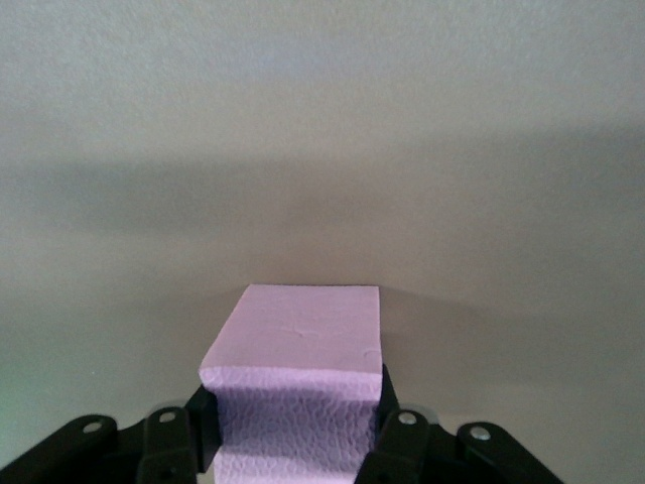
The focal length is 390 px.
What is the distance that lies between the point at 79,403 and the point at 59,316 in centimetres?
5.8

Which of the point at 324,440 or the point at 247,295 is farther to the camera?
the point at 247,295

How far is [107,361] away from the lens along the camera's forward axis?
204mm

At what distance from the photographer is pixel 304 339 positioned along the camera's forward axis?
0.133 metres

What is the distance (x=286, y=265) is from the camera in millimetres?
174

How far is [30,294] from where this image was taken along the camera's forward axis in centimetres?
19.2

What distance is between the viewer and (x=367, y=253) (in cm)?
16.8

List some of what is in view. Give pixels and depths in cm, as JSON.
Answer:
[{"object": "pink block", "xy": [302, 343], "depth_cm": 13.1}]

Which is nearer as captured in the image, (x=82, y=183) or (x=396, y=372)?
(x=82, y=183)

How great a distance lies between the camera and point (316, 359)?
0.123m

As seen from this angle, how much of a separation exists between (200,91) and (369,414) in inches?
5.14

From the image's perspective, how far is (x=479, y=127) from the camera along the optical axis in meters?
0.145

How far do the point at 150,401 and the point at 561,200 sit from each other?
22.3cm

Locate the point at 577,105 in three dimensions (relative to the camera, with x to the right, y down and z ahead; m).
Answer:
(0.091, -0.051, 0.139)

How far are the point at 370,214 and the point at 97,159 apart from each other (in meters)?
0.116

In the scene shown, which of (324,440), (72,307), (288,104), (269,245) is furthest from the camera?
(72,307)

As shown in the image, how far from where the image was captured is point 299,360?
0.123 m

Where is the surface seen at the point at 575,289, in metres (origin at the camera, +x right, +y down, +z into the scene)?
(0.107, 0.019, 0.166)
